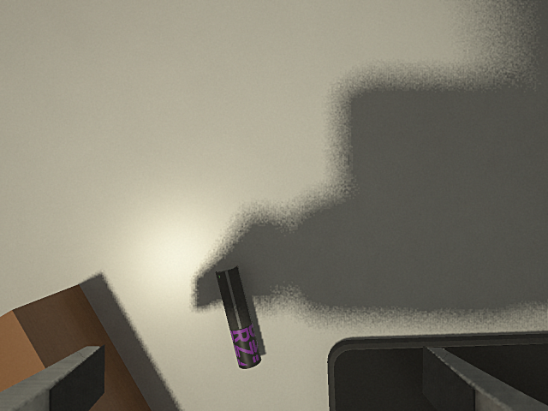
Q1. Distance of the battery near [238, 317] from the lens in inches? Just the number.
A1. 6.0

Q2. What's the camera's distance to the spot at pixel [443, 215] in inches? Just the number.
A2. 6.3

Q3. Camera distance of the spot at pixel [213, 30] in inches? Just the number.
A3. 6.4

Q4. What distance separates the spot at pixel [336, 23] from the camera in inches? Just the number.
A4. 6.4

